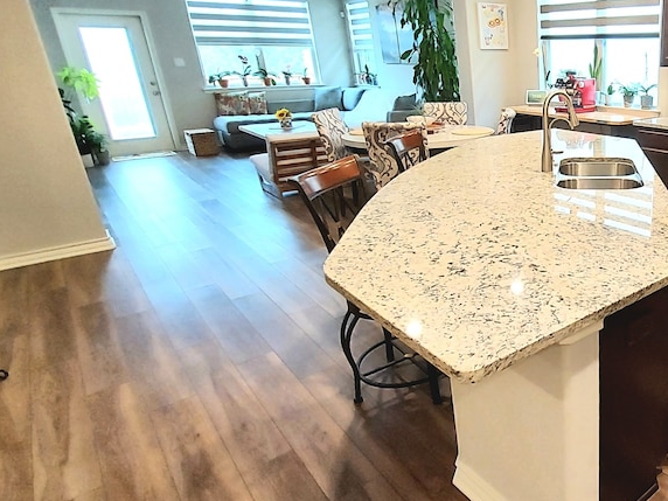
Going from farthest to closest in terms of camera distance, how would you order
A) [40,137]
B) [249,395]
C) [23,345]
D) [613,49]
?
[613,49]
[40,137]
[23,345]
[249,395]

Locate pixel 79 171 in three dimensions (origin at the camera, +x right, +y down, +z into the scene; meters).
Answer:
(-2.04, -0.64, 3.91)

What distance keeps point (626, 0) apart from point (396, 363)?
12.9 ft

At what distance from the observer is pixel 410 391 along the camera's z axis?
81.4 inches

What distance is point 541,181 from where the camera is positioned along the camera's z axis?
180cm

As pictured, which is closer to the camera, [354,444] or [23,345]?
[354,444]

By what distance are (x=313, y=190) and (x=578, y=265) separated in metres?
0.96

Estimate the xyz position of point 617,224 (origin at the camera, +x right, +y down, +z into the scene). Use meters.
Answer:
(0.77, -0.07, 1.29)

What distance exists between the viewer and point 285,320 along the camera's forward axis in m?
2.72

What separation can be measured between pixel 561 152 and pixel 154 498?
219cm

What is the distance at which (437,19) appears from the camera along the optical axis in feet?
18.4

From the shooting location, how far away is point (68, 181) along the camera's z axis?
154 inches

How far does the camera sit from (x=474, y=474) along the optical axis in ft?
4.91

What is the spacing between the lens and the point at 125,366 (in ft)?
8.07

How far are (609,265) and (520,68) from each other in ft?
16.0

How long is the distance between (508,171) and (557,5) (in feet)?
12.1

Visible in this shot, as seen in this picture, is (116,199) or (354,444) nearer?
(354,444)

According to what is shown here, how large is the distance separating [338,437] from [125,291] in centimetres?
211

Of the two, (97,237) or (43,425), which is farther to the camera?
(97,237)

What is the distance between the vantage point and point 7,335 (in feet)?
9.38

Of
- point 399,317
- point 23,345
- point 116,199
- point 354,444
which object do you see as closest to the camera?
point 399,317

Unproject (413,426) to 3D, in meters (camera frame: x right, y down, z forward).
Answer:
(0.31, 0.69, 1.86)

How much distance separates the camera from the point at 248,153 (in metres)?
7.93
